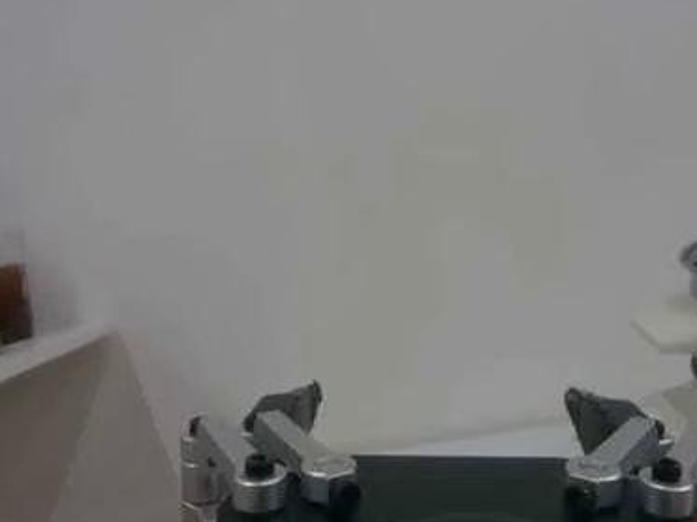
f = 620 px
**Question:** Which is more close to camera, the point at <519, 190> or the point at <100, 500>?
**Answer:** The point at <519, 190>, it seems.

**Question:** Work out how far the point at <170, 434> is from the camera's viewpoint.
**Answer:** The point at <170, 434> sits about 793 millimeters away.

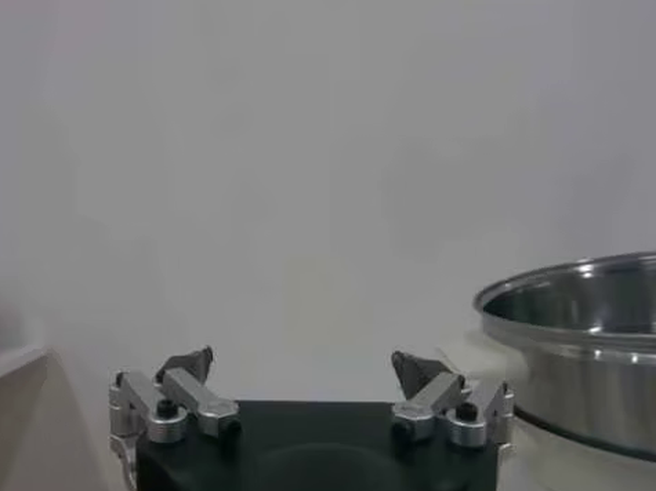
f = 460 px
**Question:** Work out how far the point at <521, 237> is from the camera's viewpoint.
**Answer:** The point at <521, 237> sits about 707 millimeters away.

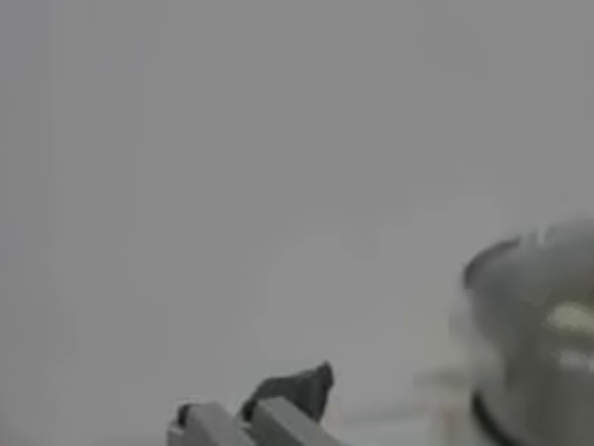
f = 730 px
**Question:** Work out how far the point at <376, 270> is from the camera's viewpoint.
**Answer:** The point at <376, 270> sits about 725 millimeters away.

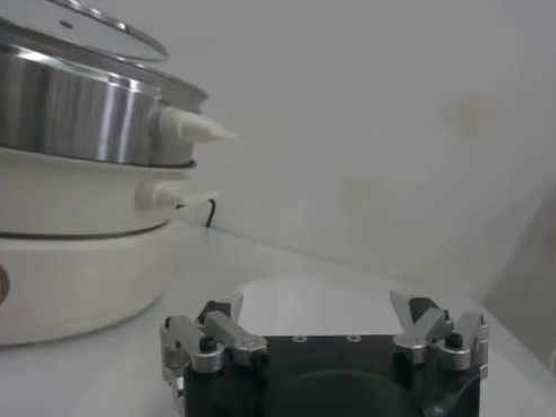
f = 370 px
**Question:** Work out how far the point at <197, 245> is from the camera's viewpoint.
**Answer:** The point at <197, 245> sits about 614 millimeters away.

